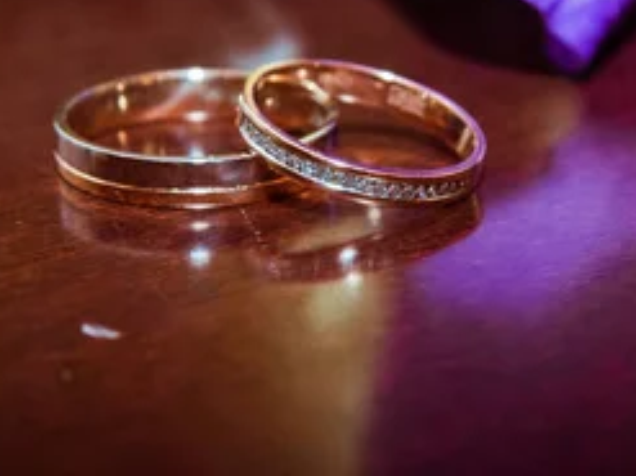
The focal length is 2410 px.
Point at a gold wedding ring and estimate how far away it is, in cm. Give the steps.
Position in the image: (178, 137)
Edge pixels: (57, 150), (333, 122)
Apparent span = √((333 - 57)² + (150 - 122)²) = 277 px
Real span ≈ 2.1 cm
Distance = focal length · real span / apparent span = 2410 · 2.1 / 277 = 18.3 cm
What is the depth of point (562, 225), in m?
0.167
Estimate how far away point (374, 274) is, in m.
0.160
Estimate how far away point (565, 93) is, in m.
0.191
